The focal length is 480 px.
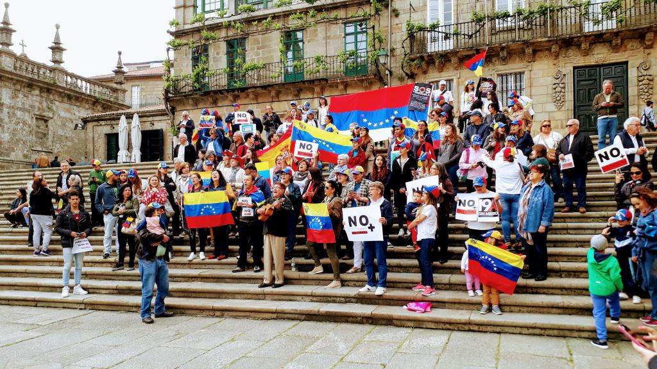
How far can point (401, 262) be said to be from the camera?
8.99m

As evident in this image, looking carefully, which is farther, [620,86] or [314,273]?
[620,86]

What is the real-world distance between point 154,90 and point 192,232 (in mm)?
39202

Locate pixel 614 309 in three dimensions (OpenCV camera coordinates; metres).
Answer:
(3.75, 1.64, 6.24)

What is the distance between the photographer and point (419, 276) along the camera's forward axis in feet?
27.6

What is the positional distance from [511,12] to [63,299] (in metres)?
19.3

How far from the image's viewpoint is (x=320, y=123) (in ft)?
54.0

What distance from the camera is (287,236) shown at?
1015 centimetres

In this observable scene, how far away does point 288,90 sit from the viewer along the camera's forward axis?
23984 mm

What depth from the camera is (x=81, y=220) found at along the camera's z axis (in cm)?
1009

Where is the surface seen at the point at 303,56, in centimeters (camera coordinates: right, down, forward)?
(-127, -661, 2445)

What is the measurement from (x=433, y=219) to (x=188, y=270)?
5.63 m

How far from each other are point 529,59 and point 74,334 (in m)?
18.7

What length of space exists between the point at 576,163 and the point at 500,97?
11.5 m

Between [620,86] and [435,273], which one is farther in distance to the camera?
[620,86]

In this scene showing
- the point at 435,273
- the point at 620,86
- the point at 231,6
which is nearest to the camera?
the point at 435,273

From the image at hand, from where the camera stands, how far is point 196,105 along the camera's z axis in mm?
26031

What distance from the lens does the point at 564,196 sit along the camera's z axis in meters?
9.70

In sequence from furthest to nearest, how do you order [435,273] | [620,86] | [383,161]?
[620,86] → [383,161] → [435,273]

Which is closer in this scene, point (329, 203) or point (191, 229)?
point (329, 203)

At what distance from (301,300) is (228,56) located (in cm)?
2027

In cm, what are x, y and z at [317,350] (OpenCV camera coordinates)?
(-14, 223, 639)

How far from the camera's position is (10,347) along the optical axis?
704 cm
